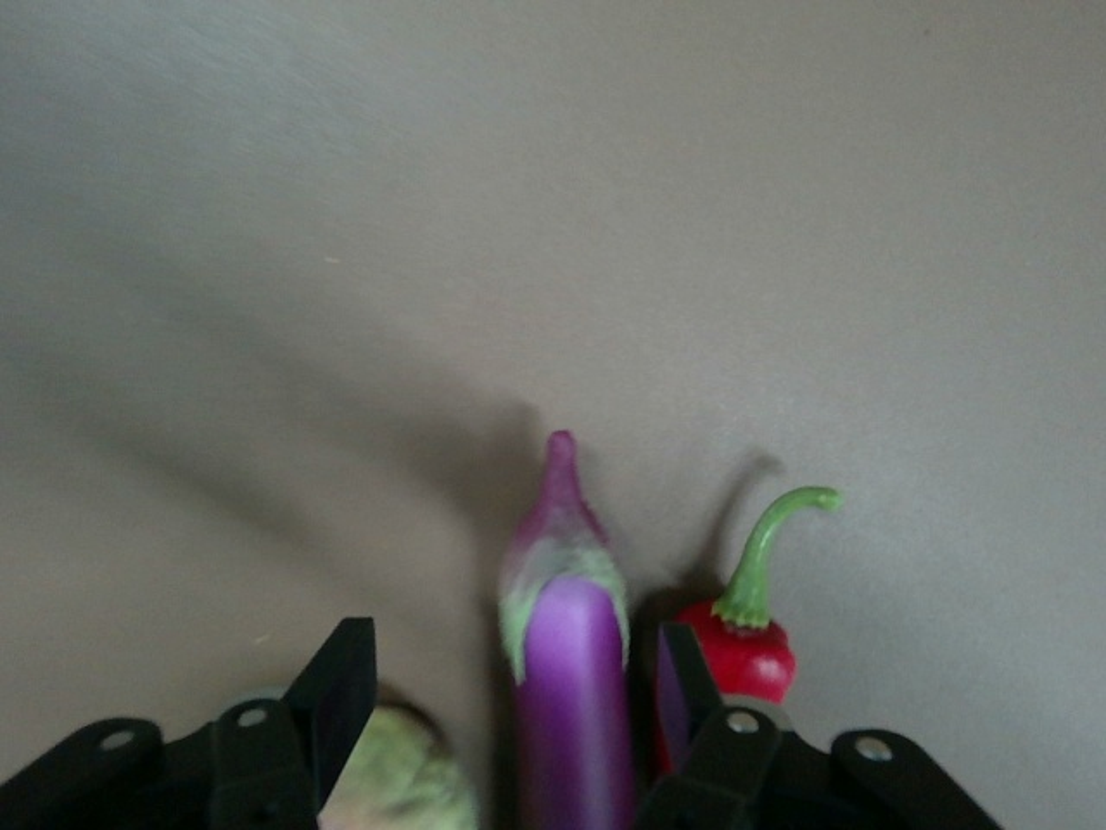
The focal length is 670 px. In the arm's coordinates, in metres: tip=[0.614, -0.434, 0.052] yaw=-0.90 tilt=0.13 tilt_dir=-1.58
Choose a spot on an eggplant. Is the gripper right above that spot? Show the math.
Eggplant: pixel (569, 692)
Spot straight below the gripper: (514, 646)
Offset right in the image ≈ 0.013 m
Offset up in the image ≈ -0.012 m
Image right, in the arm's axes = (cos(yaw), sin(yaw)) = (cos(-0.90), sin(-0.90)) = (0.622, -0.783)
Image up, in the arm's axes = (-sin(yaw), cos(yaw)) = (0.783, 0.622)
Move = offset right × image right + offset up × image up = 0.013 × (0.622, -0.783) + (-0.012) × (0.783, 0.622) = (-0.001, -0.018) m
Target = tip + move = (0.614, -0.434) + (-0.001, -0.018) = (0.613, -0.452) m
Length of the move = √((-0.001)² + (-0.018)²) = 0.018 m
Lined up (within 0.02 m)? 0.018 < 0.02, so yes
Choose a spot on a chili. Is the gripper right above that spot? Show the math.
Chili: pixel (747, 647)
Spot straight below the gripper: (514, 646)
Offset right in the image ≈ 0.069 m
Offset up in the image ≈ -0.011 m
Image right, in the arm's axes = (cos(yaw), sin(yaw)) = (cos(-0.90), sin(-0.90)) = (0.622, -0.783)
Image up, in the arm's axes = (-sin(yaw), cos(yaw)) = (0.783, 0.622)
Move = offset right × image right + offset up × image up = 0.069 × (0.622, -0.783) + (-0.011) × (0.783, 0.622) = (0.034, -0.061) m
Target = tip + move = (0.614, -0.434) + (0.034, -0.061) = (0.648, -0.495) m
Length of the move = √(0.034² + (-0.061)²) = 0.070 m
Lined up (within 0.02 m)? 0.070 ≥ 0.02, so no
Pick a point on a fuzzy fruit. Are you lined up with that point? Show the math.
Fuzzy fruit: pixel (400, 789)
Spot straight below the gripper: (514, 646)
Offset right in the image ≈ -0.034 m
Offset up in the image ≈ -0.049 m
Image right, in the arm's axes = (cos(yaw), sin(yaw)) = (cos(-0.90), sin(-0.90)) = (0.622, -0.783)
Image up, in the arm's axes = (-sin(yaw), cos(yaw)) = (0.783, 0.622)
Move = offset right × image right + offset up × image up = -0.034 × (0.622, -0.783) + (-0.049) × (0.783, 0.622) = (-0.060, -0.004) m
Target = tip + move = (0.614, -0.434) + (-0.060, -0.004) = (0.554, -0.438) m
Length of the move = √((-0.060)² + (-0.004)²) = 0.060 m
Lined up (within 0.02 m)? 0.060 ≥ 0.02, so no
